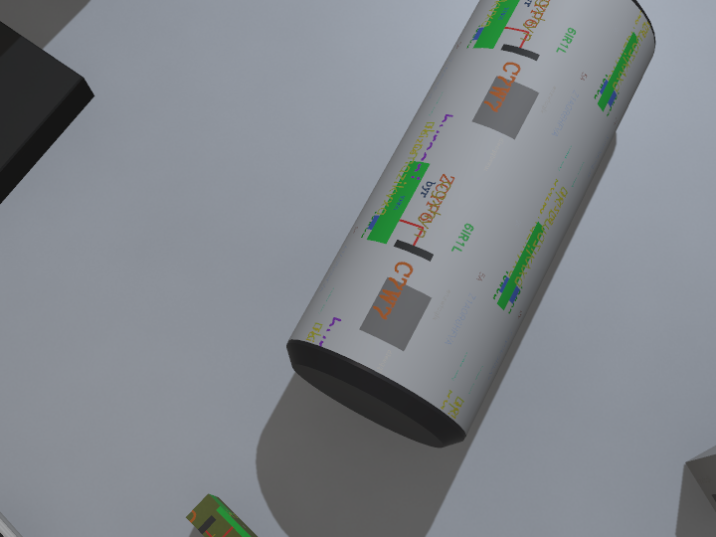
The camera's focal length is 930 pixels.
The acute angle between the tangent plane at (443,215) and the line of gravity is 81 deg.
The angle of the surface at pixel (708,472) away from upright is 0 deg.
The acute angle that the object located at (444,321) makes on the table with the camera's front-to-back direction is 29 deg.
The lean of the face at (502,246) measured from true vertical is 62 deg.
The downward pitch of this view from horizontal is 73 deg.
